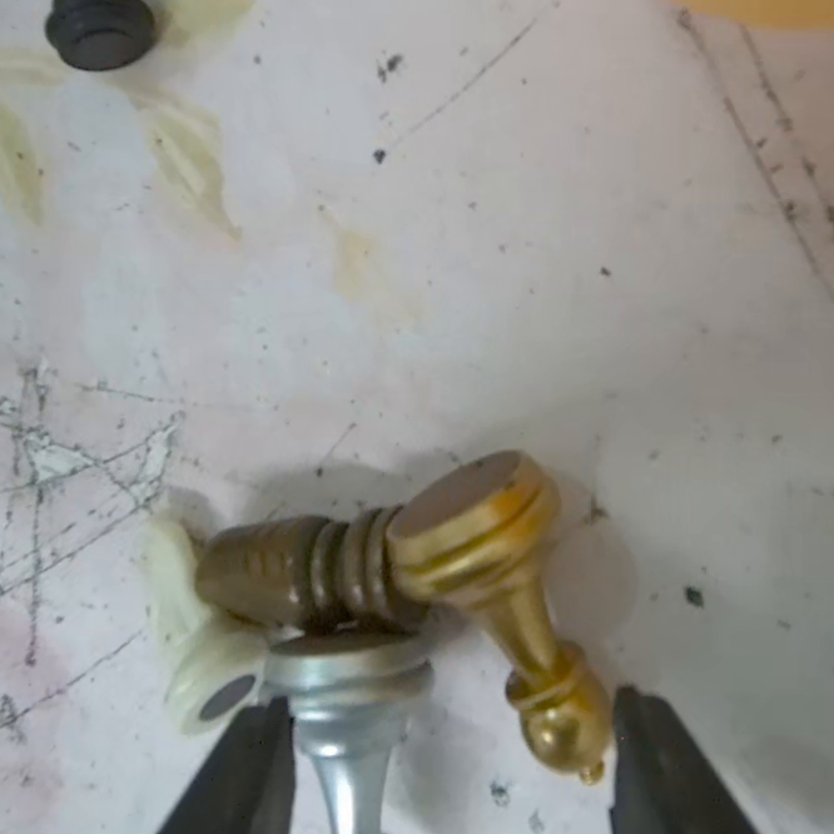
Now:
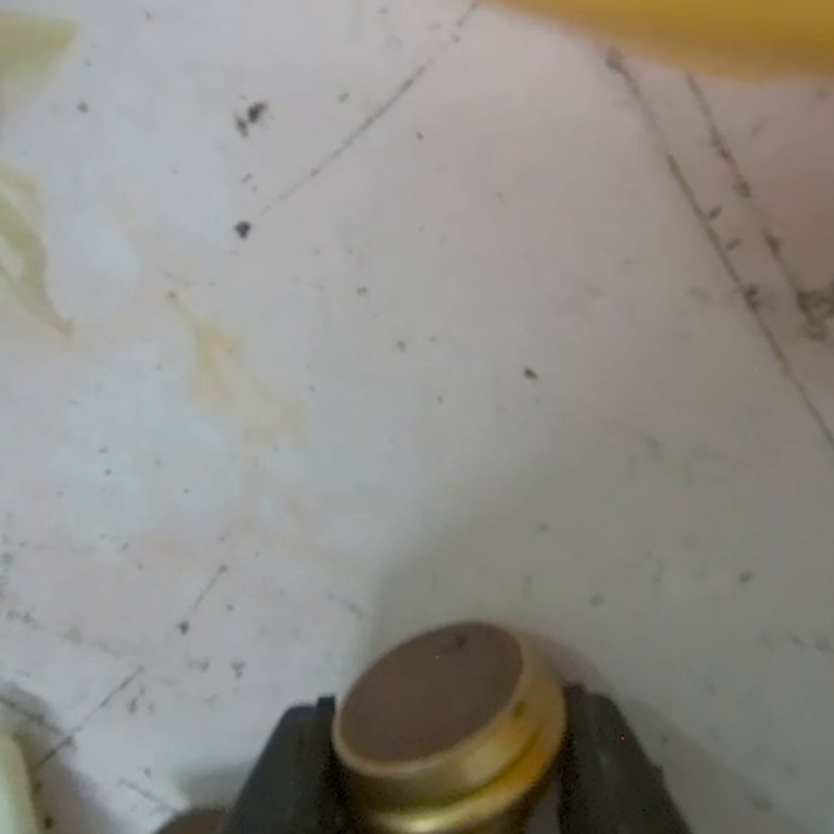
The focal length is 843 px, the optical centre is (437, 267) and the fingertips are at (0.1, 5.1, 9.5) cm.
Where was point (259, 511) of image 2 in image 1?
[383, 380]
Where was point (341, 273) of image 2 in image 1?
[456, 191]
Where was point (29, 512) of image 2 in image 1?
[201, 379]
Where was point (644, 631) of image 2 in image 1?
[691, 481]
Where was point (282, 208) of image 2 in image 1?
[411, 139]
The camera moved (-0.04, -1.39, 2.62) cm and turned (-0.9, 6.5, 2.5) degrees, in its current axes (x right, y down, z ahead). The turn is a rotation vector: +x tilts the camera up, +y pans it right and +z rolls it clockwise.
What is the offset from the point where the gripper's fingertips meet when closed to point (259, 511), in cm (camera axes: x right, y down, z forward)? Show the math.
Match in image 1: (383, 380)
Lens distortion: small
With the camera's turn undone = (383, 380) rotated by (0.9, -6.5, -2.5) degrees = (291, 372)
Shift in y = 372 - 511 = -139 px
Pixels from centre = 372 - 267 = 105 px
Depth = (focal length * move down - pixels from centre * move ahead) / shift = (843 * (-1.39) - 105 * 2.62) / (-139) = (-1171.77 - 275.1) / (-139) = -1446.87 / (-139) = 10.4 cm
Right of the camera ≈ -2.2 cm
Down from the camera ≈ 2.8 cm
From the fingertips = (right, down, depth) - fingertips = (-2.2, 2.8, 10.4) - (0.1, 5.1, 9.5) = (-2.3, -2.3, 0.9) cm
Would the fingertips close on that exact spot? no
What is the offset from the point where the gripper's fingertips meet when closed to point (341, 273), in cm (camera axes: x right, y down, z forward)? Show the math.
Match in image 1: (456, 191)
Lens distortion: small
With the camera's turn undone = (456, 191) rotated by (0.9, -6.5, -2.5) degrees = (356, 179)
Shift in y = 179 - 273 = -94 px
Pixels from centre = 179 - 267 = -88 px
Depth = (focal length * move down - pixels from centre * move ahead) / shift = (843 * (-1.39) - (-88) * 2.62) / (-94) = (-1171.77 - (-230.56)) / (-94) = -941.21 / (-94) = 10.0 cm
Right of the camera = (x - centre x) * depth / focal length = (341 - 437) * 10.0 / 843 = -1.1 cm
Down from the camera = (y - centre y) * depth / focal length = (273 - 267) * 10.0 / 843 = 0.1 cm
From the fingertips = (right, down, depth) - fingertips = (-1.1, 0.1, 10.0) - (0.1, 5.1, 9.5) = (-1.2, -5.0, 0.5) cm
Would the fingertips close on that exact spot? no
